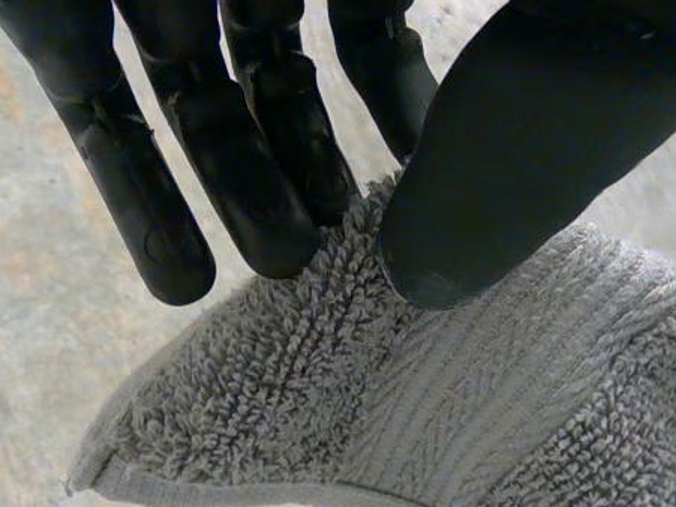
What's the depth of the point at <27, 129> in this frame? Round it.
0.62 m.
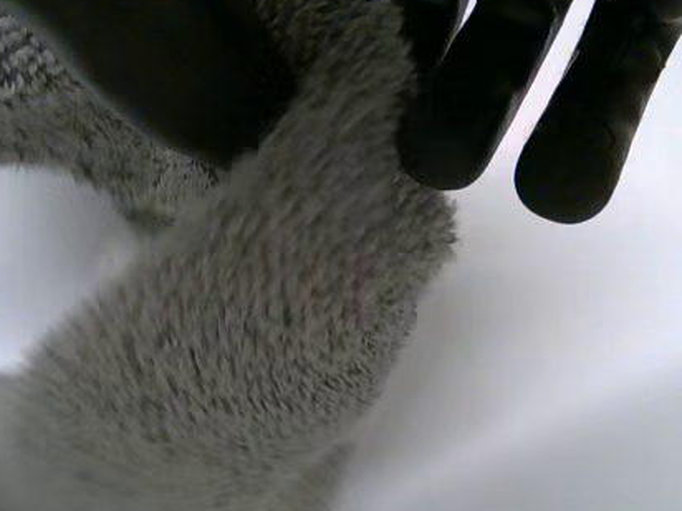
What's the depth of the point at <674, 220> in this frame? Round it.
0.33 m.
